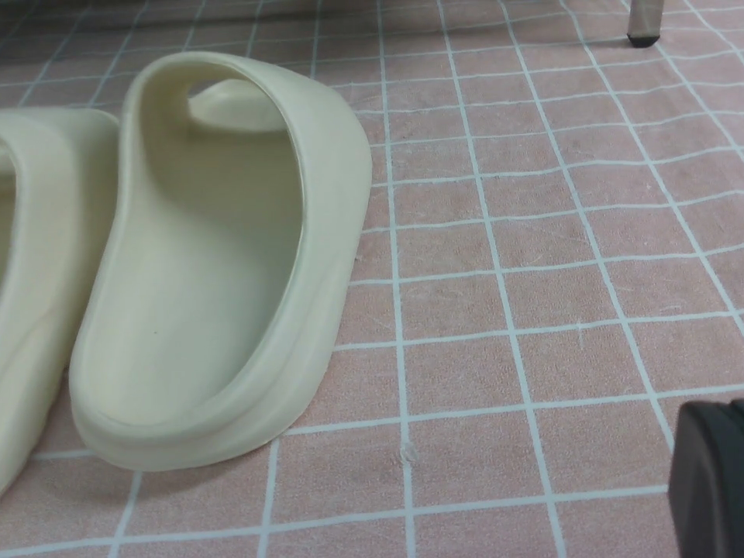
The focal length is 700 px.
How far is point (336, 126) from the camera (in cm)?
35.2
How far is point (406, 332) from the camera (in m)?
0.308
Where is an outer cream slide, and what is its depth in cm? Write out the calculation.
Pixel: (207, 338)
Edges: (107, 246), (345, 296)
Span in pixels = √((345 − 107)² + (296 − 246)²) = 243 px
Real span ≈ 9.9 cm
Distance from the camera = focal length × real span ÷ span in pixels = 700 × 9.9 ÷ 243 = 28.5 cm
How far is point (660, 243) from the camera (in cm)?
34.4
